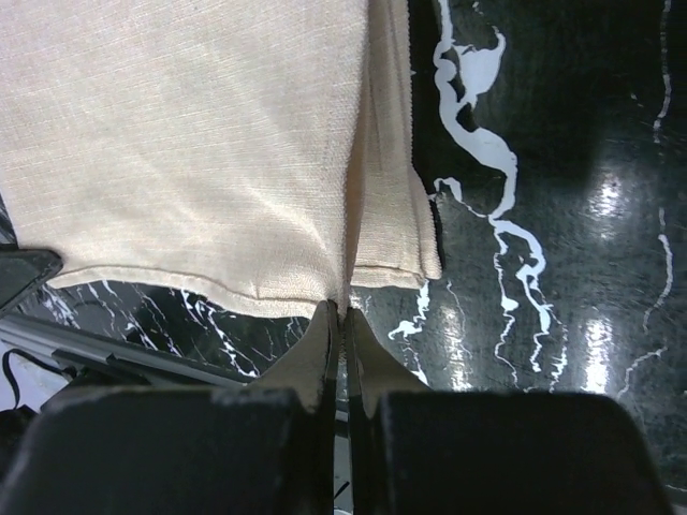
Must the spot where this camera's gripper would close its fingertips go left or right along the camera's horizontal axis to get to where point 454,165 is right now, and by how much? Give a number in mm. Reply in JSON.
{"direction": "right", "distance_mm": 43}

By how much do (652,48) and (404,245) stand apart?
106 millimetres

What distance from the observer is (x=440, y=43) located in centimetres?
13.9

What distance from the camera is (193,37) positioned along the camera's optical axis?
17.3 cm

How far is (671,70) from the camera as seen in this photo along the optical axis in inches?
4.57

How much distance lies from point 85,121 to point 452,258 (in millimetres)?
206

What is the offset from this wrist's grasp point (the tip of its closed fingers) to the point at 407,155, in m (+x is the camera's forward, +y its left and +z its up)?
(0.009, -0.024, 0.060)

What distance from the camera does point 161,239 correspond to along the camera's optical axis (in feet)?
0.805

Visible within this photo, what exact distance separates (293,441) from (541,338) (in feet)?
0.554

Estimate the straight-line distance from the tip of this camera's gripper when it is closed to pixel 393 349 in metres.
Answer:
0.096

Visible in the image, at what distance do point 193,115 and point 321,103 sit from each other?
0.075 m

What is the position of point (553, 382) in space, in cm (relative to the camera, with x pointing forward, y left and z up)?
(19.7, -9.7, -5.7)

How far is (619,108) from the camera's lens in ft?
0.414

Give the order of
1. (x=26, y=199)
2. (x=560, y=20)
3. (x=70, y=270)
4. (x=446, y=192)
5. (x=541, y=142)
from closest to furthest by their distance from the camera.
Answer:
(x=560, y=20) < (x=541, y=142) < (x=446, y=192) < (x=26, y=199) < (x=70, y=270)

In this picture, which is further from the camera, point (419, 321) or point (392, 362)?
point (419, 321)

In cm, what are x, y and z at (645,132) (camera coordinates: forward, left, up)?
(12.6, -9.1, 3.9)

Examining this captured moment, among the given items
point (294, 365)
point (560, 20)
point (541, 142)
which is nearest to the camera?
point (294, 365)

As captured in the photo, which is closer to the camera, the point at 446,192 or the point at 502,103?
the point at 502,103

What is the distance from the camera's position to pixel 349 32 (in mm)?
138

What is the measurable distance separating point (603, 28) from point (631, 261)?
79 millimetres

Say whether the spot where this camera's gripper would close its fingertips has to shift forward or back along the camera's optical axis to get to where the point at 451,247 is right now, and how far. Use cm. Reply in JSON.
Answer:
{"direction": "forward", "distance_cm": 3.3}

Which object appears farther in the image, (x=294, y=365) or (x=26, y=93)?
(x=26, y=93)

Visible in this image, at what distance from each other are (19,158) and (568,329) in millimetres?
299

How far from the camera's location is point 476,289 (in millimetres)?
188

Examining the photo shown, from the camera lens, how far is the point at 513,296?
18.1 centimetres

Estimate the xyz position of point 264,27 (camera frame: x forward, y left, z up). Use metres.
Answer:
(0.156, 0.031, 0.088)

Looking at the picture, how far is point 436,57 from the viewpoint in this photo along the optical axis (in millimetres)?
142
